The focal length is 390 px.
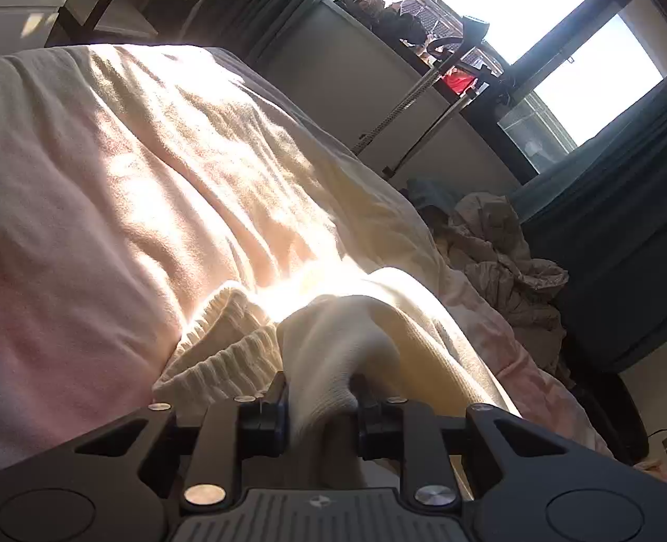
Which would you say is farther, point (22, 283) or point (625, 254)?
point (625, 254)

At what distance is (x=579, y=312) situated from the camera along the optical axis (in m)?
1.667

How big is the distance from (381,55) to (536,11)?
82.2 cm

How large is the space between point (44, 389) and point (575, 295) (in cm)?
197.8

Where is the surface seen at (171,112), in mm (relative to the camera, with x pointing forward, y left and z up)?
(312, 144, 144)

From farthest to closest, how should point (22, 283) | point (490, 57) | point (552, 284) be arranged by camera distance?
point (552, 284), point (490, 57), point (22, 283)

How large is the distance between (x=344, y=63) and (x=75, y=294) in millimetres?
1629

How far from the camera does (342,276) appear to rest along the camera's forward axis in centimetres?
36.7

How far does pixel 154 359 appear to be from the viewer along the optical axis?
0.181 metres

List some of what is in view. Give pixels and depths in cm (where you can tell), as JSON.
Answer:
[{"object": "bed", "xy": [63, 200], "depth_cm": 18.4}, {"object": "cream knit garment", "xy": [335, 341]}]

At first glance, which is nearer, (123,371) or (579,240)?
(123,371)

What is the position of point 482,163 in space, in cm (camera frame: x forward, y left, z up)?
(157.7, -65.0, 47.2)

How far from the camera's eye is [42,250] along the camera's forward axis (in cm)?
15.8

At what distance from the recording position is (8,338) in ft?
0.404

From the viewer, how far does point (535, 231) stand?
1.551 m

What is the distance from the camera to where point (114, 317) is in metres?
0.173

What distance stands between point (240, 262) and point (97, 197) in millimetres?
112

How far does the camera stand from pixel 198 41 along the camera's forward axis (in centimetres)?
145.3
